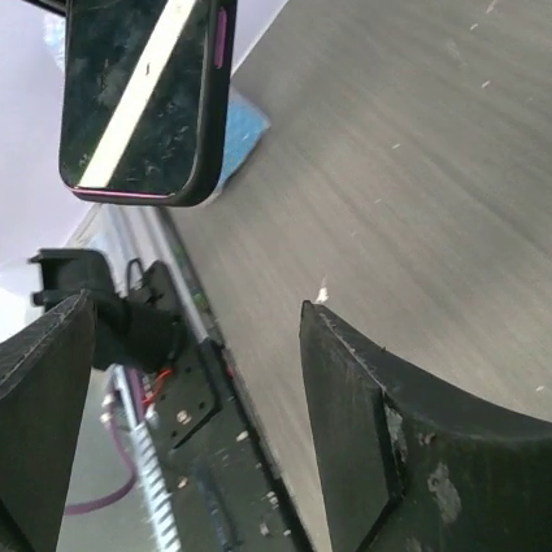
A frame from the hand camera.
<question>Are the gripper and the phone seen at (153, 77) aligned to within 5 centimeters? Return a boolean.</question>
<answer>true</answer>
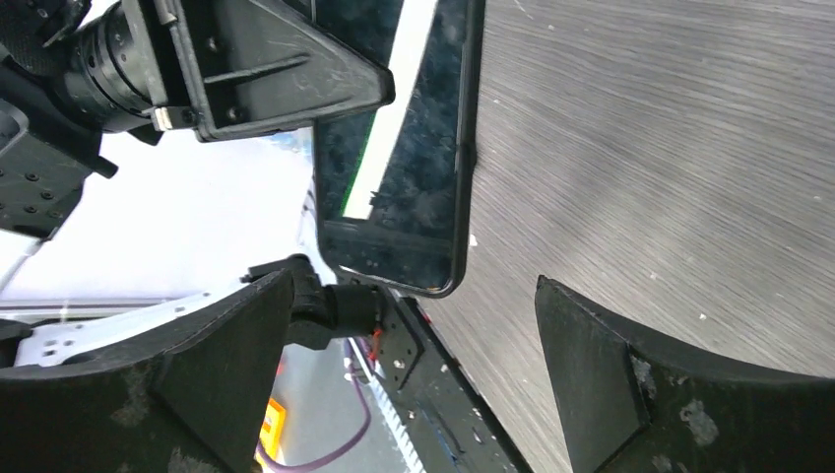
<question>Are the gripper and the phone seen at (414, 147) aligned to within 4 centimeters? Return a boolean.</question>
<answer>true</answer>
